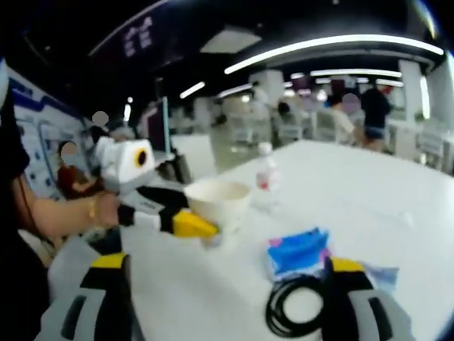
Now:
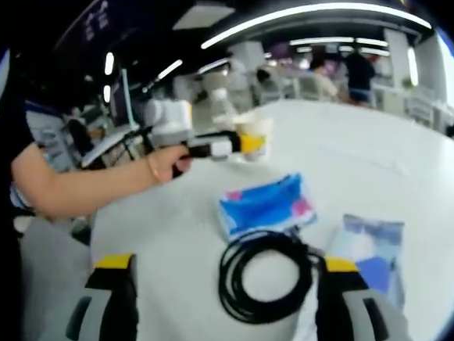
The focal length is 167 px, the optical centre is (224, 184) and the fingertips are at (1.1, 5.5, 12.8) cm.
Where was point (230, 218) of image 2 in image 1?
[274, 262]
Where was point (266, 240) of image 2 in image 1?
[300, 280]
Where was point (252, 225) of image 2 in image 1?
[290, 268]
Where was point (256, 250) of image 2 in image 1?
[293, 287]
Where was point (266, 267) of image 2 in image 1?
[300, 299]
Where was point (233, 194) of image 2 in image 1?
[274, 241]
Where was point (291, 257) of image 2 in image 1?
[318, 292]
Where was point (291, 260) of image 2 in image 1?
[317, 294]
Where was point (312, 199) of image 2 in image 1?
[334, 250]
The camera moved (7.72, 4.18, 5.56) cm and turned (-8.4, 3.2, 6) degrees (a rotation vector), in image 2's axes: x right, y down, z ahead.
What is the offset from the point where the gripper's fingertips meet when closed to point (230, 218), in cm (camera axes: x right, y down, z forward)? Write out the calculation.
Same point in image 1: (274, 262)
Lens distortion: too large to triangulate
Estimated depth ≈ 22.7 cm
Right of the camera = (x - centre x) * depth / focal length = (230 - 224) * 22.7 / 167 = 0.8 cm
Down from the camera = (y - centre y) * depth / focal length = (218 - 184) * 22.7 / 167 = 4.6 cm
From the fingertips = (right, down, depth) - fingertips = (0.8, 4.6, 22.7) - (1.1, 5.5, 12.8) = (-0.3, -0.9, 9.9) cm
Between the fingers? no
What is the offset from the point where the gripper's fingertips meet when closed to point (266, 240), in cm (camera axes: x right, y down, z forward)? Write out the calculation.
Same point in image 1: (300, 280)
Lens distortion: too large to triangulate
Estimated depth ≈ 19.3 cm
Right of the camera ≈ 5.2 cm
Down from the camera ≈ 6.9 cm
From the fingertips = (right, down, depth) - fingertips = (5.2, 6.9, 19.3) - (1.1, 5.5, 12.8) = (4.1, 1.4, 6.5) cm
Between the fingers? no
